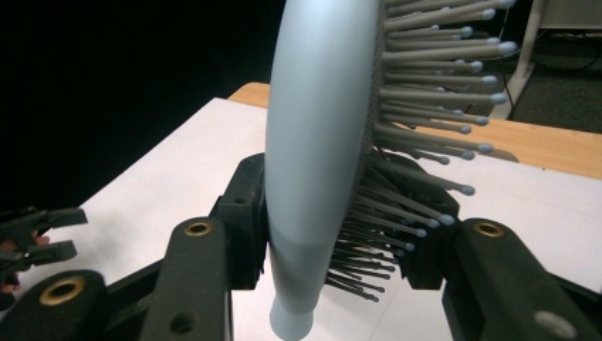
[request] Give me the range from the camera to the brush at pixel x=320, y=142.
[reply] around 59 millimetres
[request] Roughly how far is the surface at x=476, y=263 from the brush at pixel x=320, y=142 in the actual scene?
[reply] around 41 millimetres
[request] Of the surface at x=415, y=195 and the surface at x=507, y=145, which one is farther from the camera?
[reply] the surface at x=507, y=145
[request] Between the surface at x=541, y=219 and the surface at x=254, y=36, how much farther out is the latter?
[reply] around 1283 millimetres
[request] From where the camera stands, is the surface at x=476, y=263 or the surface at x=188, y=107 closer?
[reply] the surface at x=476, y=263
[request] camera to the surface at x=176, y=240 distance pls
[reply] around 69 millimetres
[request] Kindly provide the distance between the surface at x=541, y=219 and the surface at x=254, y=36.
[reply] around 1554 millimetres
